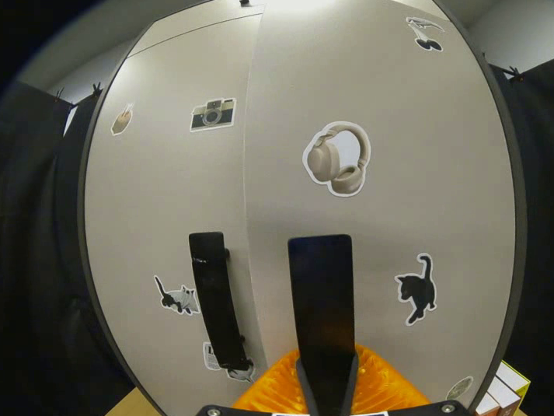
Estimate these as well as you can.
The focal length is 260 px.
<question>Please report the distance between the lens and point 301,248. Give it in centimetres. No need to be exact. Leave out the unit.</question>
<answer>11</answer>
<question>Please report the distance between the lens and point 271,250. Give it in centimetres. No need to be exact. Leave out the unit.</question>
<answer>13</answer>
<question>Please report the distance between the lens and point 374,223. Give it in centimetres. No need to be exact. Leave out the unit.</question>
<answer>13</answer>
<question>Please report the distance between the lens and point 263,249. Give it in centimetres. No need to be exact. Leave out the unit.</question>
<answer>13</answer>
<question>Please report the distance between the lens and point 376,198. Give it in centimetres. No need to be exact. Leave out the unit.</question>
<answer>14</answer>
